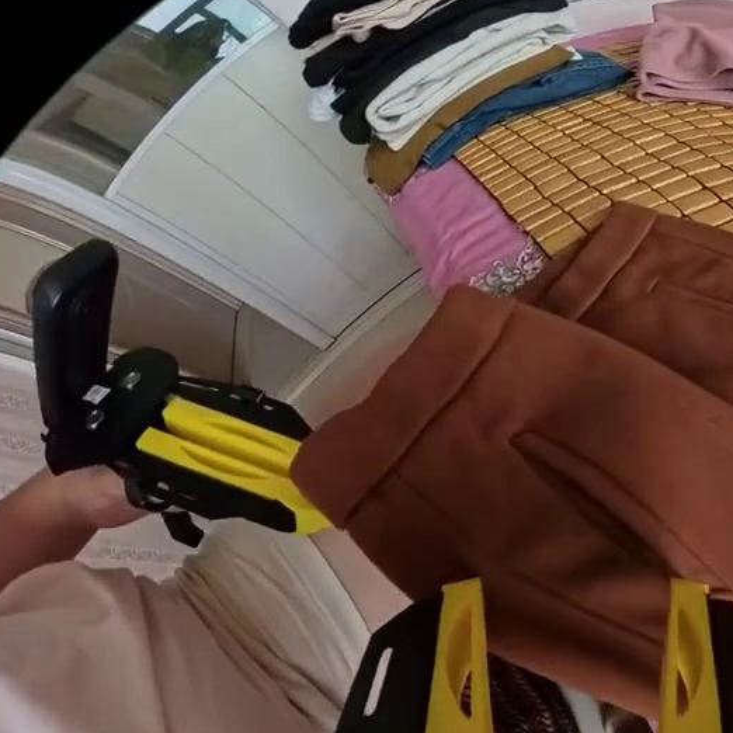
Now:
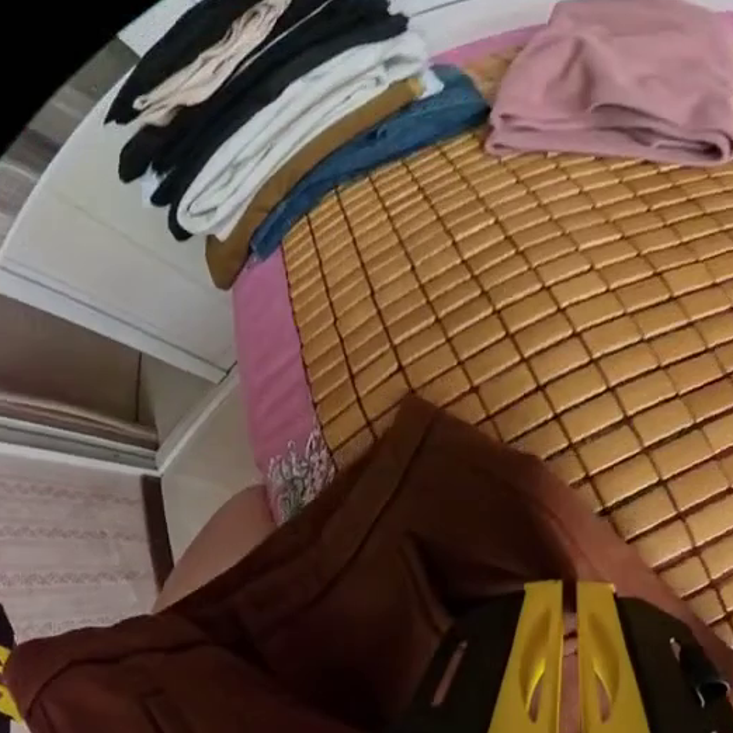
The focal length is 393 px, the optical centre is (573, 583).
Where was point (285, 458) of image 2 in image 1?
[491, 273]
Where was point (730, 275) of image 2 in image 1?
out of view
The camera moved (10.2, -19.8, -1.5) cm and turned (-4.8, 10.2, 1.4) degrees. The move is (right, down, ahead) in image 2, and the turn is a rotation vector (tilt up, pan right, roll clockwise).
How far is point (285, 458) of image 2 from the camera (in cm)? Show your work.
In image 1: (491, 273)
Lens distortion: too large to triangulate
Depth ≈ 26.7 cm
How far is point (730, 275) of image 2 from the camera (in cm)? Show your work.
In image 1: out of view, so can't triangulate
Depth ≈ 21.8 cm
